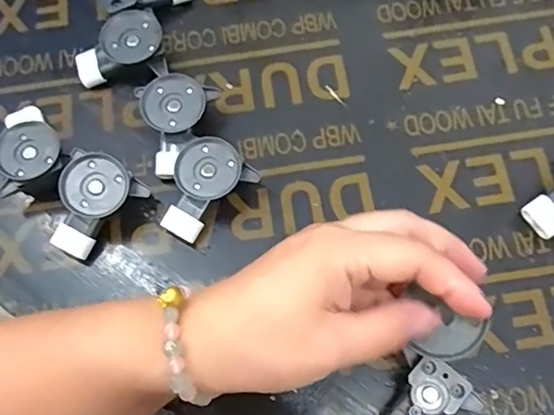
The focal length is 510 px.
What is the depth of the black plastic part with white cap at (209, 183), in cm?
34.0
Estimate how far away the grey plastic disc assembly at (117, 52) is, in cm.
36.6
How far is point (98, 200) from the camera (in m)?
0.324
